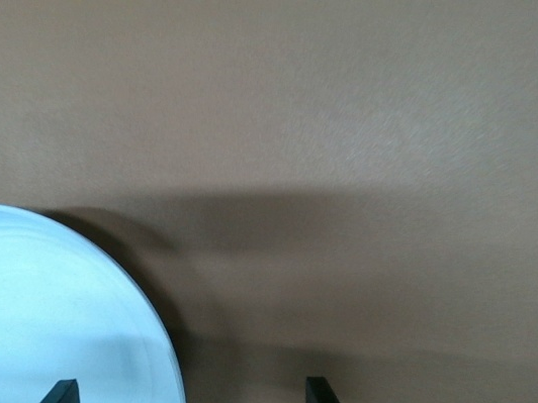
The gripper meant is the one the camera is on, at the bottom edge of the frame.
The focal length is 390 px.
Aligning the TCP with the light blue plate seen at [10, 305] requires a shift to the left.
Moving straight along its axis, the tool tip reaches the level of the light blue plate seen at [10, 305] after 2.4 inches.
